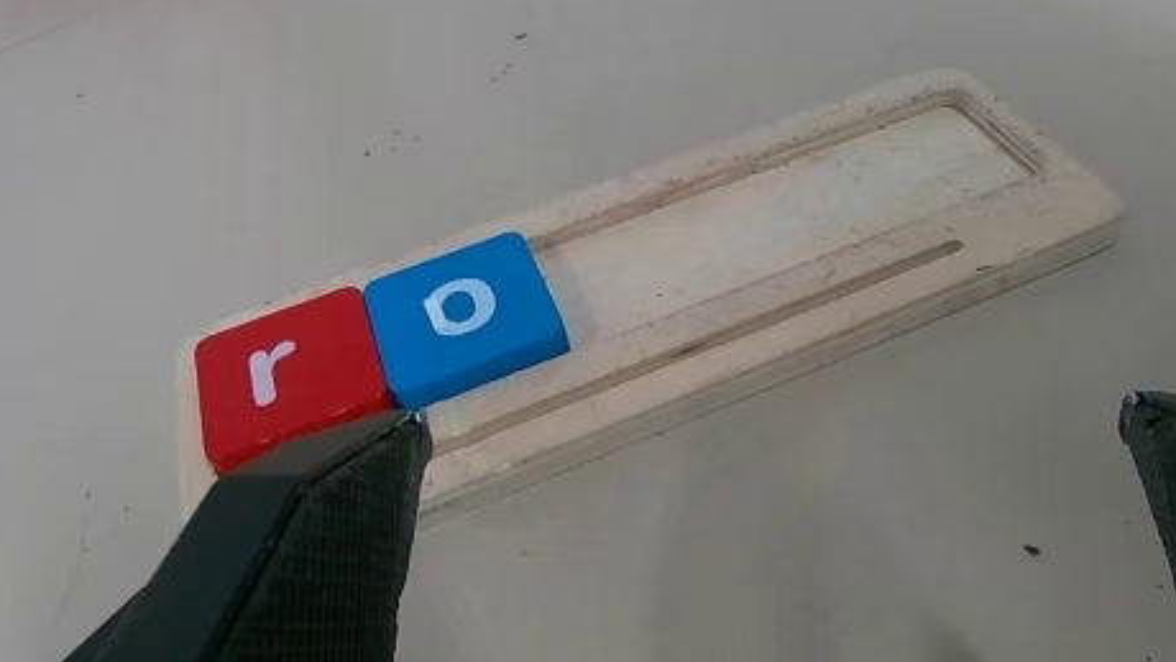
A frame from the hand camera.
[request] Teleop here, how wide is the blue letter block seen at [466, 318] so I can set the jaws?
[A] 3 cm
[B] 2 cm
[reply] [A] 3 cm
